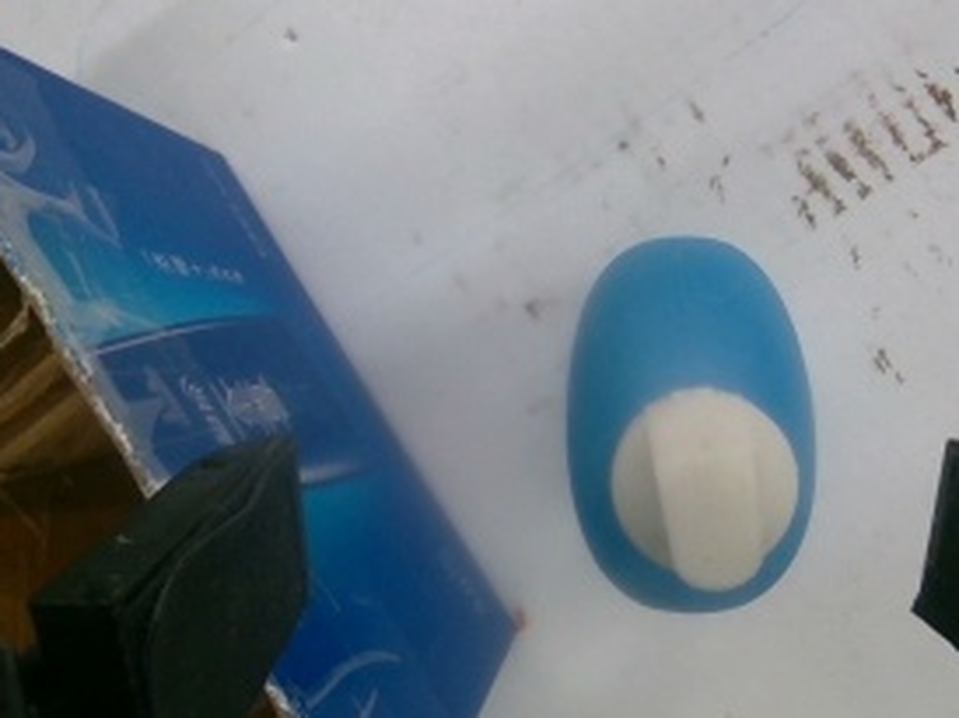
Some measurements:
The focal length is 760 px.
Input: Find the depth of the white cap. (Unit: inches) Number only.
Output: 5.0
Input: Does a 0.8 inches opening suffice to grasp the white cap across its width?
Output: no
Input: Please tell me the depth of the blue bottle as seen from the camera. (Unit: inches) Number only.
Output: 5.4
